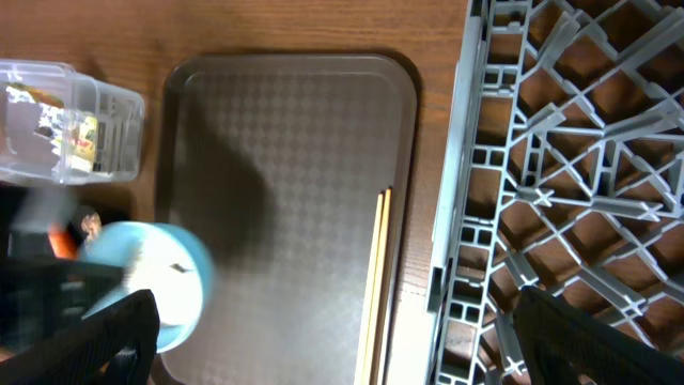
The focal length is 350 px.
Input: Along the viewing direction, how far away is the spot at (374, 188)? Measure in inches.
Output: About 13.2 in.
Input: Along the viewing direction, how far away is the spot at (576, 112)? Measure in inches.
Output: About 10.6 in.
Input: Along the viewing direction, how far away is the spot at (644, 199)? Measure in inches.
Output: About 10.1 in.
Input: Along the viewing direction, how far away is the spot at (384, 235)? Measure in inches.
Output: About 13.0 in.
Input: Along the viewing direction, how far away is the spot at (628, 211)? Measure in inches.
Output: About 9.8 in.
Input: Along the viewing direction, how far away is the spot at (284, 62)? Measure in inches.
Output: About 14.4 in.
